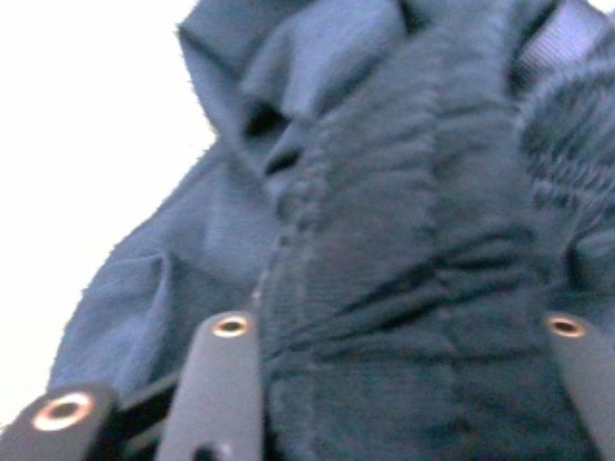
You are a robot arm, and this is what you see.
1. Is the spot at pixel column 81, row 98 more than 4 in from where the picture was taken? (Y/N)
Y
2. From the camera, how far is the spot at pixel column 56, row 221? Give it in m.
0.150 m
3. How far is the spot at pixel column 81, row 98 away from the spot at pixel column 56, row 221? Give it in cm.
4.4 cm
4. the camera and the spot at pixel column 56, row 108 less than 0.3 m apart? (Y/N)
Y
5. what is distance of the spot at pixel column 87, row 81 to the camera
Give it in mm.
151 mm
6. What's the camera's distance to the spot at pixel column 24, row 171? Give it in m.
0.152 m
